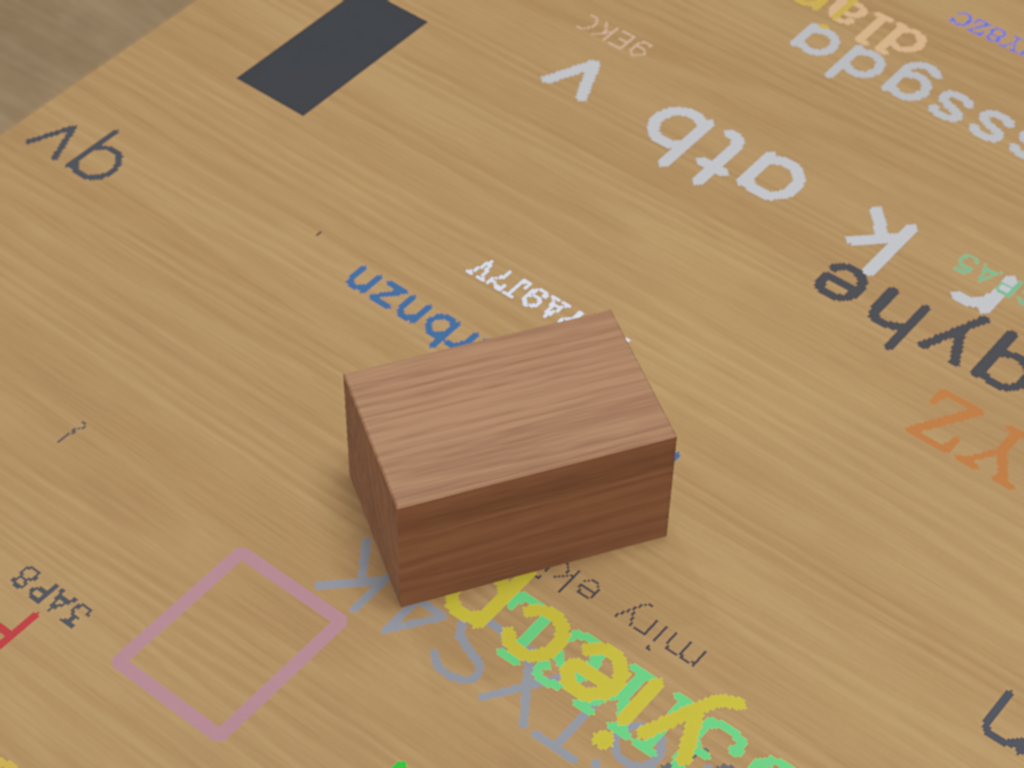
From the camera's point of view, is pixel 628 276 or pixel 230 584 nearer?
pixel 230 584

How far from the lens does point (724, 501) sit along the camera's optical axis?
1.355 feet

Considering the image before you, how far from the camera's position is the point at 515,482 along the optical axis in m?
0.380

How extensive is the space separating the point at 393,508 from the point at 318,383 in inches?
2.36

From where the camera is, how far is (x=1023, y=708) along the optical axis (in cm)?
38.3

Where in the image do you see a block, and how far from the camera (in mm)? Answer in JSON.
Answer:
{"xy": [508, 456], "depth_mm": 382}

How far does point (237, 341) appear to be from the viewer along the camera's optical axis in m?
0.438

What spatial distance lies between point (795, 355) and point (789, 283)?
0.065 feet

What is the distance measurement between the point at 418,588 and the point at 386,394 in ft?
0.113

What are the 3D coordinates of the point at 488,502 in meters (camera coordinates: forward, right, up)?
(0.382, -0.004, -0.020)

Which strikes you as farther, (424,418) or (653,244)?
(653,244)

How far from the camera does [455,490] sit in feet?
1.238

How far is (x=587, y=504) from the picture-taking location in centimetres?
39.2

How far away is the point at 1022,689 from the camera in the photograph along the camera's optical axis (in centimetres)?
38.6

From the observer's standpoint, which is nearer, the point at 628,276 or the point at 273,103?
the point at 628,276

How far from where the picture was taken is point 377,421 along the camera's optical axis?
1.271 feet

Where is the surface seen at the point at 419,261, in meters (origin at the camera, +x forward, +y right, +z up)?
(0.454, -0.019, 0.025)

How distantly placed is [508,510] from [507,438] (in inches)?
0.49
